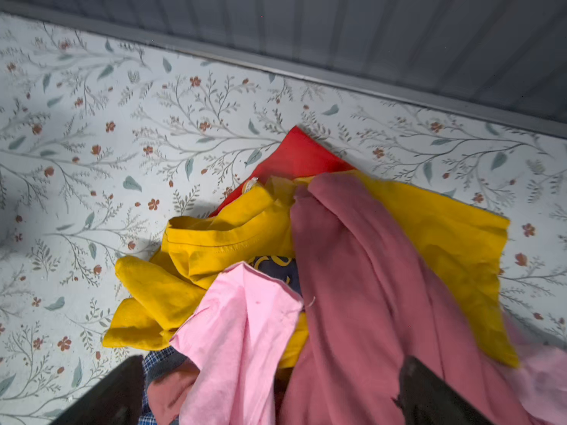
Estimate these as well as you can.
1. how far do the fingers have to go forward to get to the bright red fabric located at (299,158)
29.9 cm
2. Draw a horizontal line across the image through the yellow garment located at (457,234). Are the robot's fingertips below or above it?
below
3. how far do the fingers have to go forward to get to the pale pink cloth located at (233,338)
9.1 cm
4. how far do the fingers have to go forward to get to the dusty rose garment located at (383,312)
8.9 cm
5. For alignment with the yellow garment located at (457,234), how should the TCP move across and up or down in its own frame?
25.0 cm to the right, 7.8 cm down
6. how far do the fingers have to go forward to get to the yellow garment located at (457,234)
23.1 cm
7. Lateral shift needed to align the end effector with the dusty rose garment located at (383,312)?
9.1 cm to the right
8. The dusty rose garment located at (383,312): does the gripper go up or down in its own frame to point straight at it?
down
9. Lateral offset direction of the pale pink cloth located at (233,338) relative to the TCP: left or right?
left
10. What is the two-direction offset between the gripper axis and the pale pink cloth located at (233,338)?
3.0 cm to the left, 9.1 cm down
